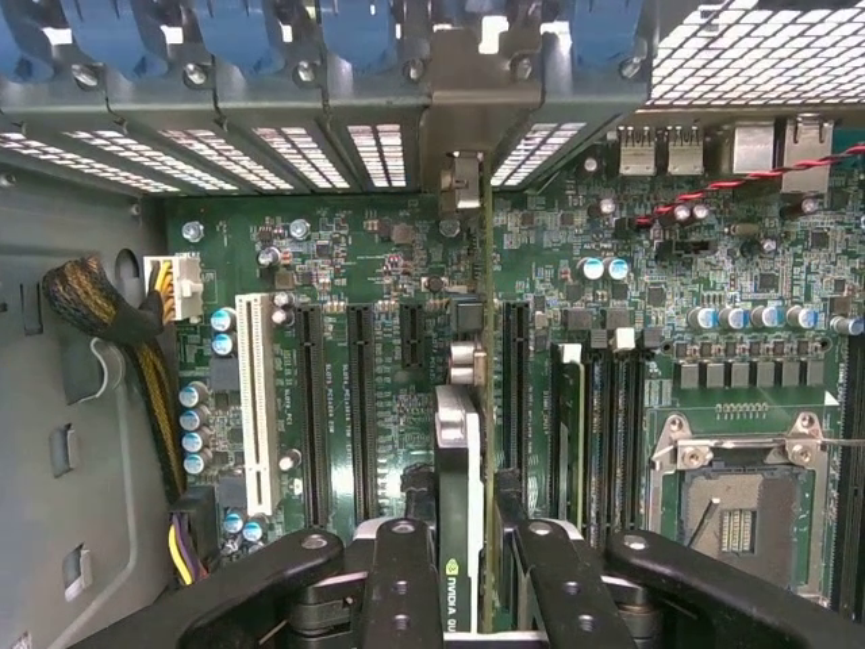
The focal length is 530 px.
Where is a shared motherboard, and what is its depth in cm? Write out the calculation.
Pixel: (673, 354)
Opposite edges: (177, 334), (852, 384)
Span in pixels = √((852 − 177)² + (384 − 334)²) = 677 px
Real span ≈ 27.9 cm
Depth = focal length × real span / span in pixels = 530 × 27.9 / 677 = 21.8 cm
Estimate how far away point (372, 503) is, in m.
0.22
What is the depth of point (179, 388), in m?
0.21
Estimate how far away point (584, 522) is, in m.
0.22
